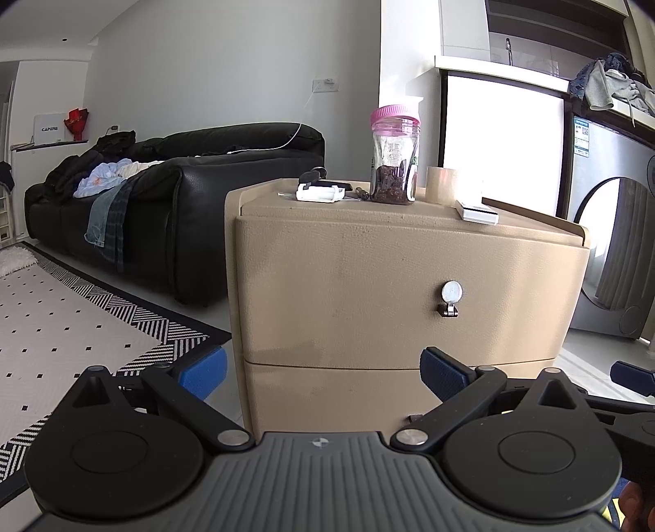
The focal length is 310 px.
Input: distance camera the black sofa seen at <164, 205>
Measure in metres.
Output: ~0.836 metres
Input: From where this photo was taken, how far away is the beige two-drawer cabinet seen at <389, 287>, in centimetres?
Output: ~27.9 centimetres
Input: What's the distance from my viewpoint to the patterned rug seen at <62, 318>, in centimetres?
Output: ~80.1 centimetres
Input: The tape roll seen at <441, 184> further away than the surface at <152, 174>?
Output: no
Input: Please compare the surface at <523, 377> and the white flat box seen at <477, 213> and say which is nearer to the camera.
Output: the white flat box seen at <477, 213>
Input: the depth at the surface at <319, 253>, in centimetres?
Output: ~27.0 centimetres
